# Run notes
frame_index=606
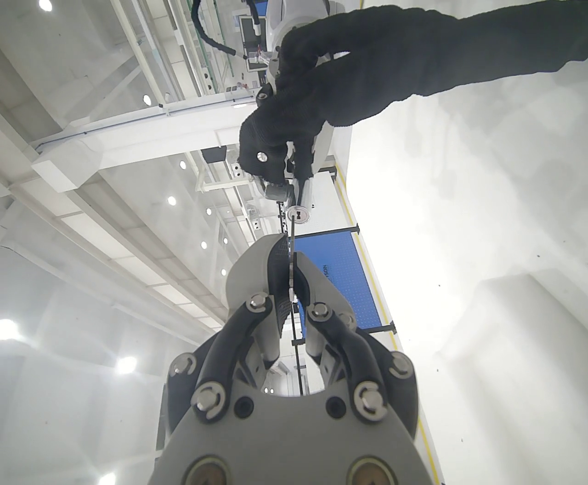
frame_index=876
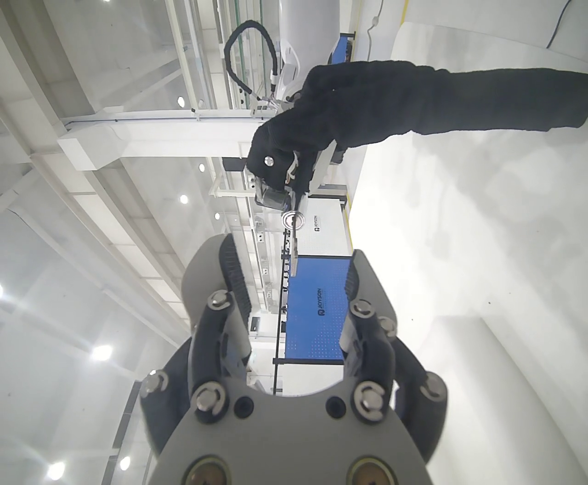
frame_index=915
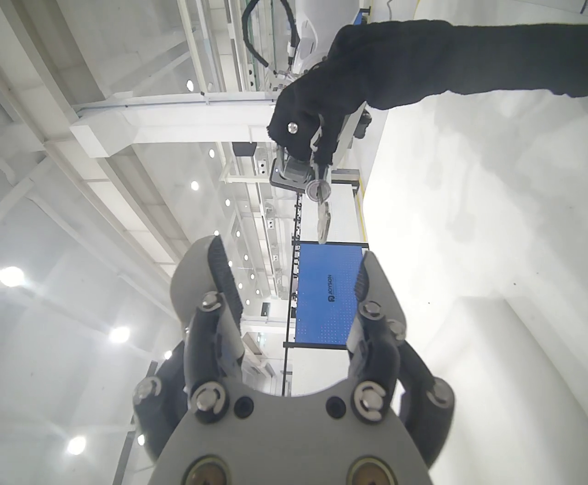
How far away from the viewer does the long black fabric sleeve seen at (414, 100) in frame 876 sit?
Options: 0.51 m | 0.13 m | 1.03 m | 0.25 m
0.13 m
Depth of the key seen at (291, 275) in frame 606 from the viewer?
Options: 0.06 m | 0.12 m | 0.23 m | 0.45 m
0.12 m
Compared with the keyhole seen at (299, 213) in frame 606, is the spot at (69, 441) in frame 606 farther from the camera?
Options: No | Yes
Yes
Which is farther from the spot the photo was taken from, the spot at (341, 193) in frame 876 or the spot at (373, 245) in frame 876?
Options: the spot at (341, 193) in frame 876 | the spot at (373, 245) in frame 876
the spot at (341, 193) in frame 876
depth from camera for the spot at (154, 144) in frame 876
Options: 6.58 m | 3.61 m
3.61 m
